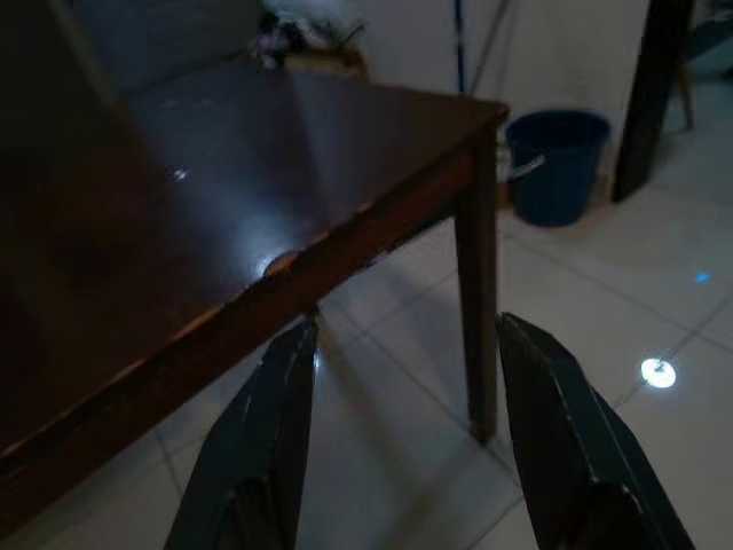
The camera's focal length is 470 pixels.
The range from the camera to the spot at column 258, row 509 is 6.9 centimetres.
The distance between the lens and the spot at column 110, row 327 is 32.1 centimetres.
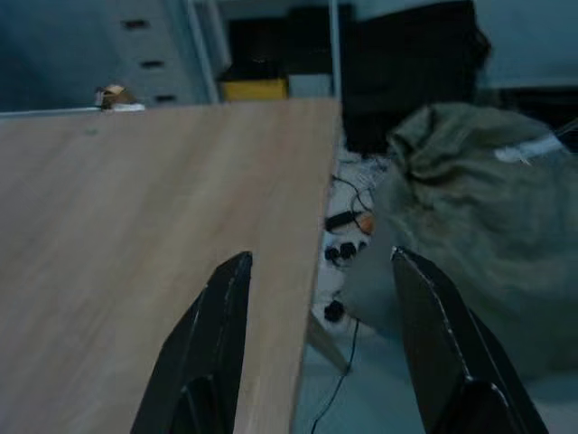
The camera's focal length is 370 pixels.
The range from the camera to the spot at column 441, row 231 is 65.8 centimetres.
The distance between the lens and the spot at column 45, row 172 is 45.0 centimetres.
